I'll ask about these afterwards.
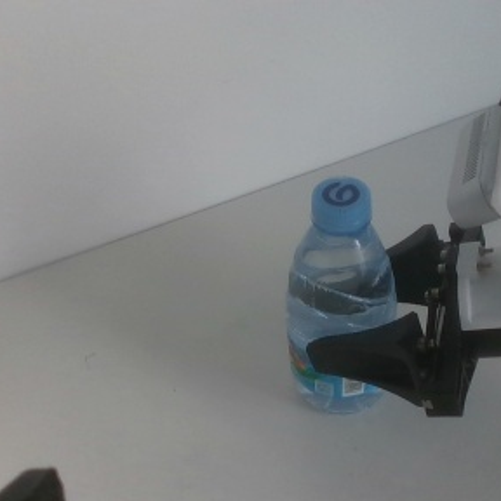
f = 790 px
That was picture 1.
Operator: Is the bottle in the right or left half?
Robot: Right
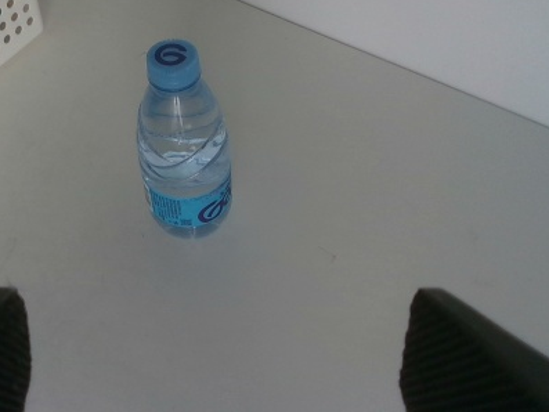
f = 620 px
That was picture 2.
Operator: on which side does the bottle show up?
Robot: Left
